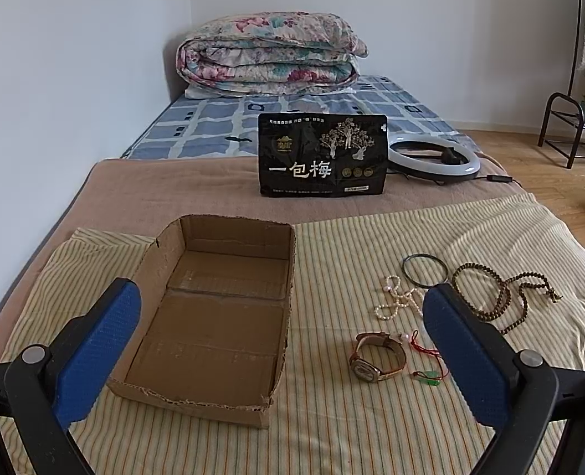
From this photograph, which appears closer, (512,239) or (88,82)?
(512,239)

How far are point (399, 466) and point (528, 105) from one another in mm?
2399

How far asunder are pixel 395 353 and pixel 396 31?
1748mm

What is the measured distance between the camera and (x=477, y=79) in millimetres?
1698

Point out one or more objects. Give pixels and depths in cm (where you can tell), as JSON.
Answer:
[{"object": "striped cloth", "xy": [333, 458], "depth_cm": 26.9}, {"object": "wristwatch", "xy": [377, 358], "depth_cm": 35.8}, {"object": "black snack bag", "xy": [323, 156], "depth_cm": 59.9}, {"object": "folded quilt", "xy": [272, 56], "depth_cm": 116.8}, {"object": "empty cardboard box", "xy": [216, 314], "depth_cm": 40.0}, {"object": "ring light", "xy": [435, 159]}]

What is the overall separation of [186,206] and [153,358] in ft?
1.05

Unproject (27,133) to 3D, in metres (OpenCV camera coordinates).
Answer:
(-0.450, -0.159, 0.433)

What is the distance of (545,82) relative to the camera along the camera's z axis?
1680 millimetres

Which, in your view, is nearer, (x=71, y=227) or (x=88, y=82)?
(x=71, y=227)

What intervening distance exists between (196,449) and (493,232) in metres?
0.55

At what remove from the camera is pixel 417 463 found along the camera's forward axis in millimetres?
256

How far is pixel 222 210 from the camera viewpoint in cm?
58.7

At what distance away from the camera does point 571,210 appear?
116.1 cm

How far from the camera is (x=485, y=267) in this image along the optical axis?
1.489 feet

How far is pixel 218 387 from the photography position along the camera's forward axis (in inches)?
12.72

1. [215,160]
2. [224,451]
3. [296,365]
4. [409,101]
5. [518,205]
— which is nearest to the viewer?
[224,451]

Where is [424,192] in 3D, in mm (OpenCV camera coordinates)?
(263, -82, 641)

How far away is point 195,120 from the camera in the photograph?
3.393 feet
